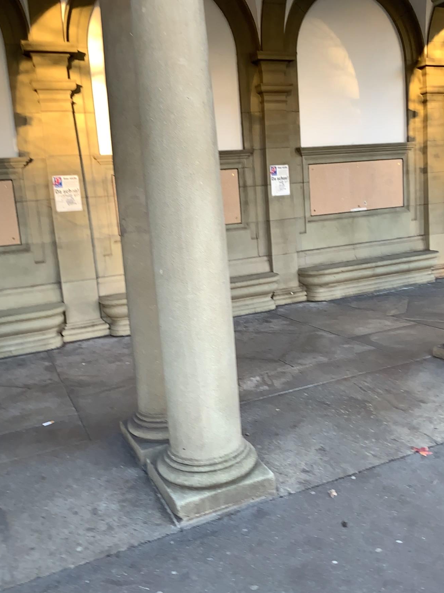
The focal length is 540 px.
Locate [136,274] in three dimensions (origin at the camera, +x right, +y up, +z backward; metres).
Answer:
(-0.53, 0.14, -3.37)

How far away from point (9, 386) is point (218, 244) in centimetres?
296

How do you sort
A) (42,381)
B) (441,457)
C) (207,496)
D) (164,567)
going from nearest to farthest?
1. (164,567)
2. (207,496)
3. (441,457)
4. (42,381)

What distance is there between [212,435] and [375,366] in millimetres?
2355

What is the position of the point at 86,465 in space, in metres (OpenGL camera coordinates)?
(-0.86, -1.07, -3.46)

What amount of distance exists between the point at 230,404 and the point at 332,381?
1.81 metres

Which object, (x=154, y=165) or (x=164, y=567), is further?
(x=154, y=165)

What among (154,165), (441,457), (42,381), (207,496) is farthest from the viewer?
(42,381)

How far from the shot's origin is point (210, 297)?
2.82m

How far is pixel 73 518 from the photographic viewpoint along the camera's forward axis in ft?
9.52

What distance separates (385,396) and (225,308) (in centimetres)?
187

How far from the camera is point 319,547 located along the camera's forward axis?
2.53 m

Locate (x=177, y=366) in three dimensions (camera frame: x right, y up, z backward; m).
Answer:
(-0.24, -0.37, -2.85)

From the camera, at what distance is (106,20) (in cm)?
317

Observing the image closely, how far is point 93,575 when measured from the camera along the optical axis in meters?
2.45

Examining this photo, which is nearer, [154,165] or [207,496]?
[154,165]

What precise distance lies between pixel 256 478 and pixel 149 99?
2060 mm

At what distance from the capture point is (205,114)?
2672 mm

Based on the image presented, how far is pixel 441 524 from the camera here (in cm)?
262

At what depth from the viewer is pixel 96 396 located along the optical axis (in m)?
4.58

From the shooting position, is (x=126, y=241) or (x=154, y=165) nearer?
(x=154, y=165)

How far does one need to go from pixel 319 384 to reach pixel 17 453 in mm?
2381

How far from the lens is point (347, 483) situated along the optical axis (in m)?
3.04
